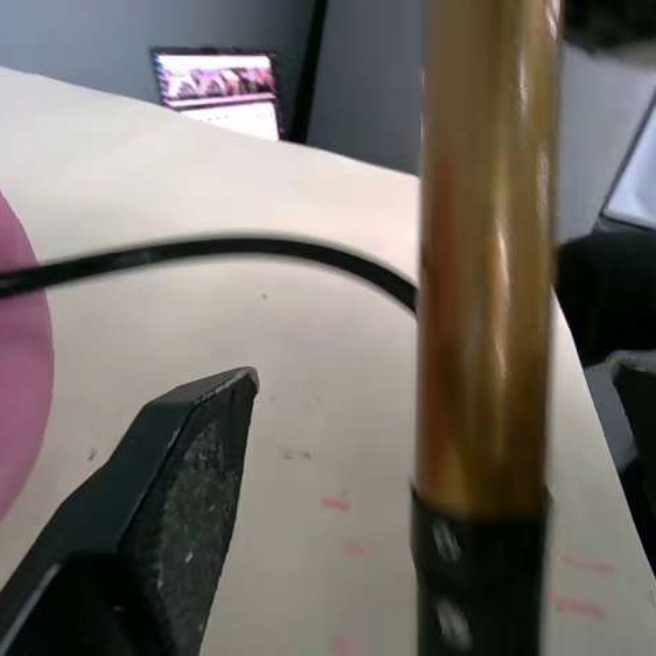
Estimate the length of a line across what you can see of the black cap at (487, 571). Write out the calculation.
Real size ≈ 2.0 cm
Opposite edges: (417, 571), (543, 571)
Size in pixels = 543 - 417 = 126 px
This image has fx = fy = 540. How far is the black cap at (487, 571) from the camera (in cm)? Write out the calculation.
Depth = focal length × real size / size in pixels = 540 × 2.0 / 126 = 8.6 cm
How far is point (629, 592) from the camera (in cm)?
19.8
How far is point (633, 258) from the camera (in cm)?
84.7
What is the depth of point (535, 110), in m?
0.079
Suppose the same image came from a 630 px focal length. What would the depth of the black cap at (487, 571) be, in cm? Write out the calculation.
Depth = focal length × real size / size in pixels = 630 × 2.0 / 126 = 10.0 cm
